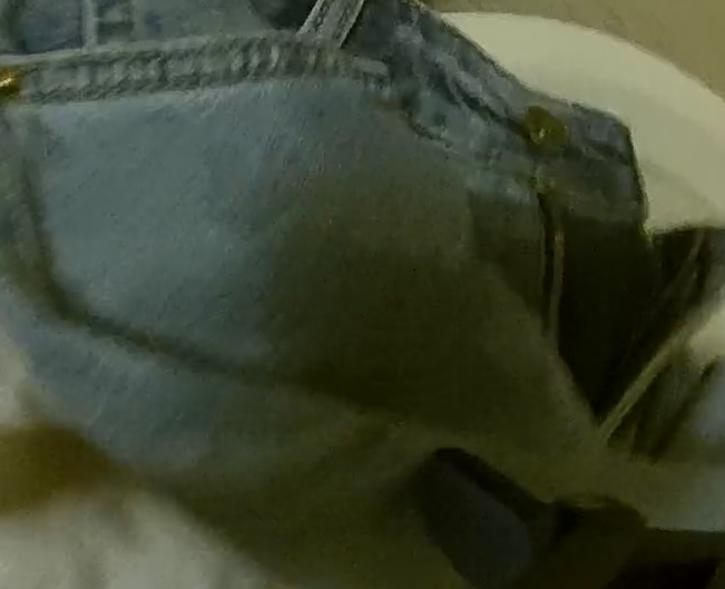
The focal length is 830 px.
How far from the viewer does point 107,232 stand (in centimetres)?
13.7

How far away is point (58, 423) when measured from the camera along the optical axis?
0.17m

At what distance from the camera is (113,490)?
18.1 cm

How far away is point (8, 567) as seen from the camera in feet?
0.54

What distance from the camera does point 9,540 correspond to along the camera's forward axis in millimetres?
164

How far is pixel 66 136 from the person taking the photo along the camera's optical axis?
0.14 metres

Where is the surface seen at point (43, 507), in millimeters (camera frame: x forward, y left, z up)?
(170, 69, -48)

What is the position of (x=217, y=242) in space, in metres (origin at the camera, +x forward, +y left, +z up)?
(0.140, 0.024, 0.009)

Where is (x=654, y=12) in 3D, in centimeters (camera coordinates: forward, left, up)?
(45.0, -17.7, 16.1)

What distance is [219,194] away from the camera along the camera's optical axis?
0.14 m

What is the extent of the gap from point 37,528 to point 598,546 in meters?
0.13

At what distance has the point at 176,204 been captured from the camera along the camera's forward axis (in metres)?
0.14

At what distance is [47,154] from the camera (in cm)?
13.5
